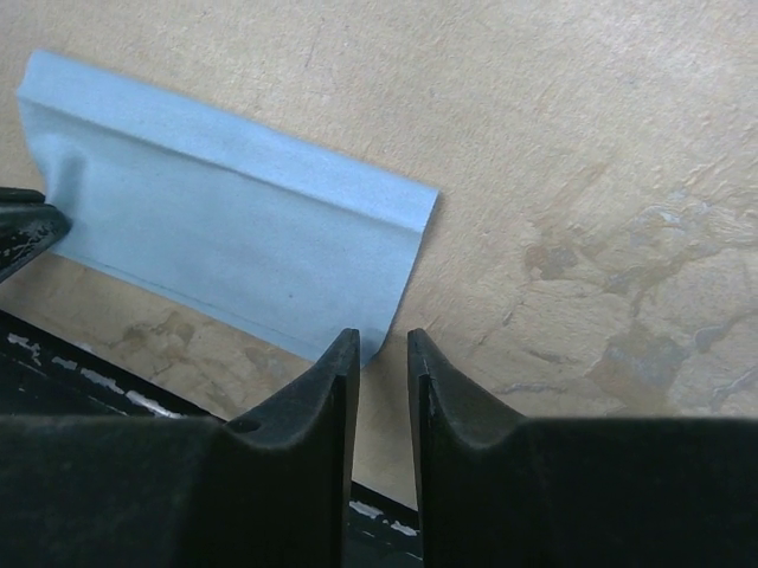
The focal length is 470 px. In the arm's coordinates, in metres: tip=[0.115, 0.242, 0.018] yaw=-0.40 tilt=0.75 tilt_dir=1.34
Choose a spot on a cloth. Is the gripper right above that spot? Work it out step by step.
Cloth: pixel (225, 237)
Going straight down, the gripper lands at: (387, 333)
Gap right in the image ≈ -0.056 m
Gap up in the image ≈ 0.032 m
Image right, in the arm's axes = (cos(yaw), sin(yaw)) = (cos(-0.40), sin(-0.40)) = (0.921, -0.389)
Image up, in the arm's axes = (-sin(yaw), cos(yaw)) = (0.389, 0.921)
Move = gap right × image right + gap up × image up = -0.056 × (0.921, -0.389) + 0.032 × (0.389, 0.921) = (-0.039, 0.051) m
Target = tip + move = (0.115, 0.242) + (-0.039, 0.051) = (0.076, 0.293) m
Distance to move = √((-0.039)² + 0.051²) = 0.064 m
Lined up (within 0.02 m)? 0.064 ≥ 0.02, so no
